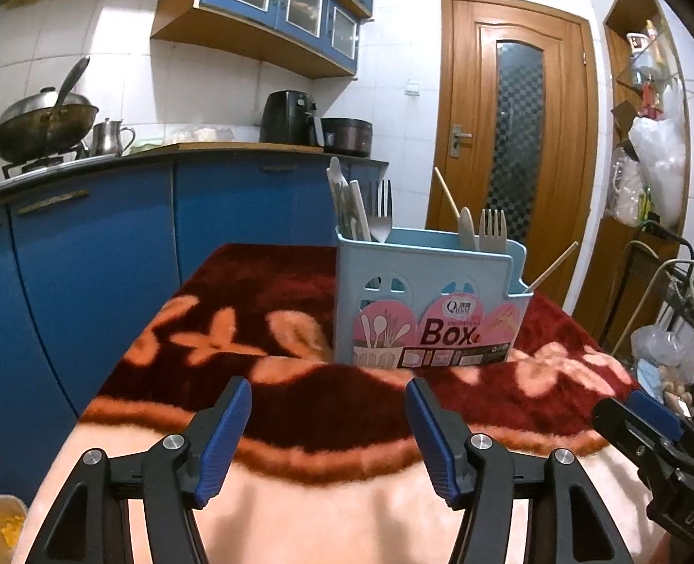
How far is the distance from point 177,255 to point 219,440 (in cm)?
67.4

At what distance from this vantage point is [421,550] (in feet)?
0.34

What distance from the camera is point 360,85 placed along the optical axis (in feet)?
4.83

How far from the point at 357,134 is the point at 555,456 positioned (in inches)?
60.35

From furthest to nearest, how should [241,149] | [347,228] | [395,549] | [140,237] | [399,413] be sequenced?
[241,149] > [140,237] > [347,228] > [399,413] > [395,549]

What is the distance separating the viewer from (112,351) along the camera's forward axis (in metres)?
0.51

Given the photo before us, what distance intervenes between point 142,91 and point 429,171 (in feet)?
4.58

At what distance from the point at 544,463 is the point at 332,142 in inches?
60.03

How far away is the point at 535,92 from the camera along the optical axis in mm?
1073

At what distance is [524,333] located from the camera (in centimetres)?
33.5

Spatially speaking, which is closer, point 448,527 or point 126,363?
point 448,527

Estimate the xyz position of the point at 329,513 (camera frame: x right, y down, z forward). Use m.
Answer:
(-0.008, 0.122, 0.125)

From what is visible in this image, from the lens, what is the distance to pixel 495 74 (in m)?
1.13

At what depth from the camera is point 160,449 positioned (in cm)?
6.1

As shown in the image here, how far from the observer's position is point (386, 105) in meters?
1.46

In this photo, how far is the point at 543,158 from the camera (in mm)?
1179

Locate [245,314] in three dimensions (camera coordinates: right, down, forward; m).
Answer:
(-0.108, 0.034, 0.307)

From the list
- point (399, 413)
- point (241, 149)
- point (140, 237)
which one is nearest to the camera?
point (399, 413)

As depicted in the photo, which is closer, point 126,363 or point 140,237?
point 126,363

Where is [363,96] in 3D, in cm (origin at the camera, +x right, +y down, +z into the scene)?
(10.7, -106.8, 149.2)

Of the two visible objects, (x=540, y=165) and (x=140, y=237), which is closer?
(x=140, y=237)

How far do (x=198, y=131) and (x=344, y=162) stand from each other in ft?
2.00

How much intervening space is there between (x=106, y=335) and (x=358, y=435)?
60.8 cm
